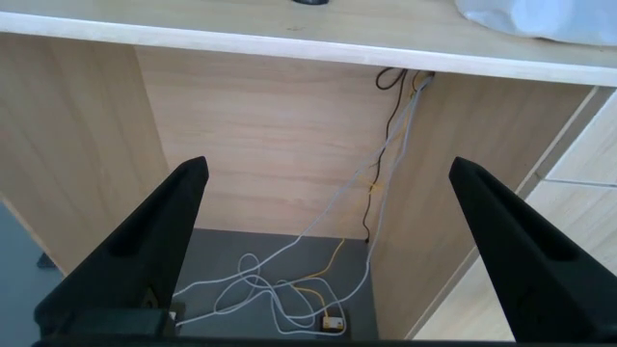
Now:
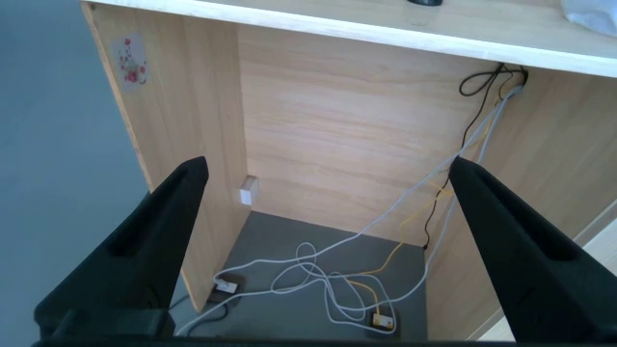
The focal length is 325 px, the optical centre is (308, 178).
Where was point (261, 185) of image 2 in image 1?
hidden
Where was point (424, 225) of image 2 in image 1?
[362, 219]
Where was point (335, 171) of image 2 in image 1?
[266, 177]
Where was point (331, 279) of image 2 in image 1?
[277, 288]
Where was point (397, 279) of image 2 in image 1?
[343, 277]
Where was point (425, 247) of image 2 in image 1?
[367, 240]
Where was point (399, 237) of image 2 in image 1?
[341, 234]
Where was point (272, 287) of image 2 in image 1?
[215, 309]
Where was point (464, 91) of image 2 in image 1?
[380, 84]
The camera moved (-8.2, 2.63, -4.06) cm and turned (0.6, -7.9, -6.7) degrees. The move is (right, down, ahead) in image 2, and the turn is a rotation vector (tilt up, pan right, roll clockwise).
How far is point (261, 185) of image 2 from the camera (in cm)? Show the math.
In image 1: hidden, so can't triangulate
Depth by eye ≈ 126.9 cm
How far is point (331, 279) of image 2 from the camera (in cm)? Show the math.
In image 1: (277, 288)
Lens distortion: small
Without the rotation = (277, 288) rotated by (-0.6, 7.9, 6.7) degrees = (309, 289)
Disparity in x = 309 - 331 = -22 px
Pixels from centre = 309 - 308 = 1 px
Depth = (focal length * move right - pixels from centre * move ahead) / disparity = (325 * (-8.2) - 1 * (-4.06)) / (-22) = (-2665 - (-4.06)) / (-22) = -2660.94 / (-22) = 121.0 cm
